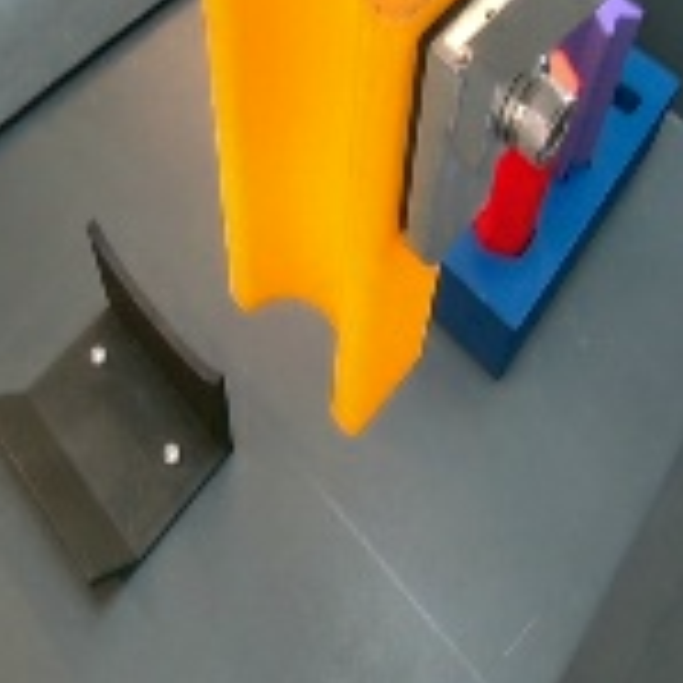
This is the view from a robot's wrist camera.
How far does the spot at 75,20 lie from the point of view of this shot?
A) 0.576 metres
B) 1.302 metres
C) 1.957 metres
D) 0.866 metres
A)
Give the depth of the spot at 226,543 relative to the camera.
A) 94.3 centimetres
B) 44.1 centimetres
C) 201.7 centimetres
B)
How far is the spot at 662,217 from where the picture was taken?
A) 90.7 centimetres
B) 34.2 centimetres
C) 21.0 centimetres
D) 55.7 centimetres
D)
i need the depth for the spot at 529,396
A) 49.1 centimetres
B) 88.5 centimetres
A)
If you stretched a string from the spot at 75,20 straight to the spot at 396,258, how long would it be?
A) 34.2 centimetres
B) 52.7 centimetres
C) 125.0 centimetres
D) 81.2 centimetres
B)
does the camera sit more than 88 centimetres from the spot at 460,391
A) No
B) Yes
A)
